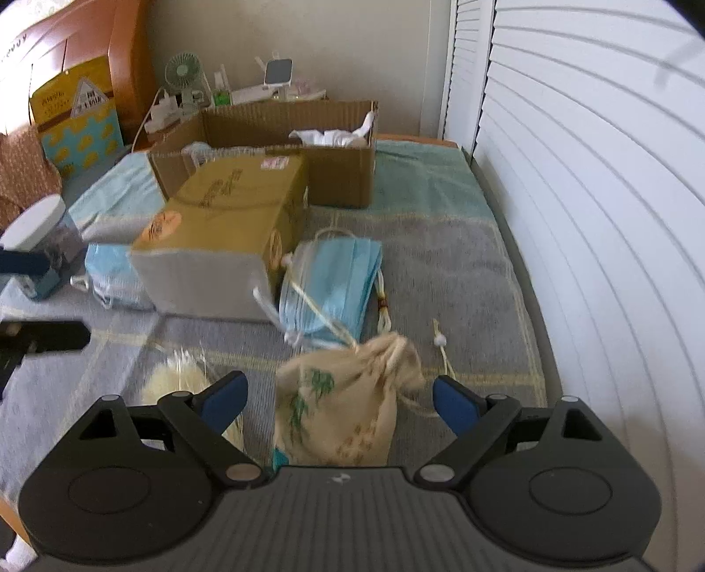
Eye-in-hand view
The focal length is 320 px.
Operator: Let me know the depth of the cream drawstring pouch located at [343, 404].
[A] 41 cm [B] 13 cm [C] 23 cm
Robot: [B]
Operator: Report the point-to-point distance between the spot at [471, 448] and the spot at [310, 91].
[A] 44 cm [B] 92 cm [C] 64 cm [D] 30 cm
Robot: [B]
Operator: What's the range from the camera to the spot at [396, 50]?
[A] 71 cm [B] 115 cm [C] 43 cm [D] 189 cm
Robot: [A]
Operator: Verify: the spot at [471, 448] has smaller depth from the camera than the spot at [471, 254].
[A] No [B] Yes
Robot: [B]
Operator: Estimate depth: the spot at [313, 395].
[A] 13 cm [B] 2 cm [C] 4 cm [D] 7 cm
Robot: [A]
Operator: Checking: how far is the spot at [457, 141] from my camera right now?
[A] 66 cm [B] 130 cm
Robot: [A]
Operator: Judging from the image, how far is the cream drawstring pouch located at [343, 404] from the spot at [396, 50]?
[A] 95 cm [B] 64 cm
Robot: [A]
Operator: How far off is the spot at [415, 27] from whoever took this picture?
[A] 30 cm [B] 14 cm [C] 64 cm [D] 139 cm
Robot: [C]
